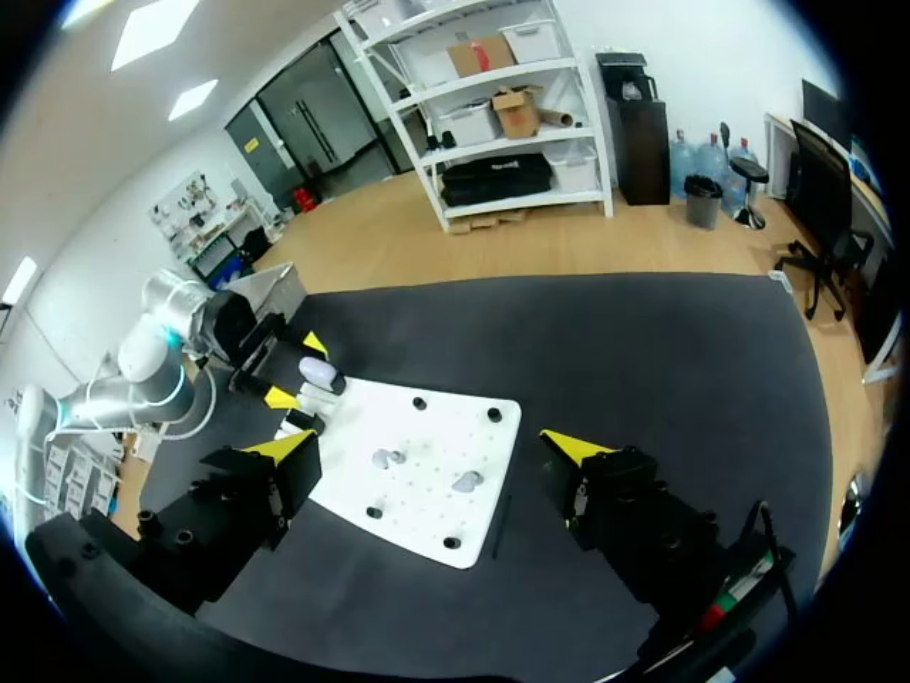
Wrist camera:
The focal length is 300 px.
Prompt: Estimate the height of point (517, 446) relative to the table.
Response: 0.0 centimeters

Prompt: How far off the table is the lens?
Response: 25.8 centimeters

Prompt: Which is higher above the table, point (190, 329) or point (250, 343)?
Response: Point (190, 329)

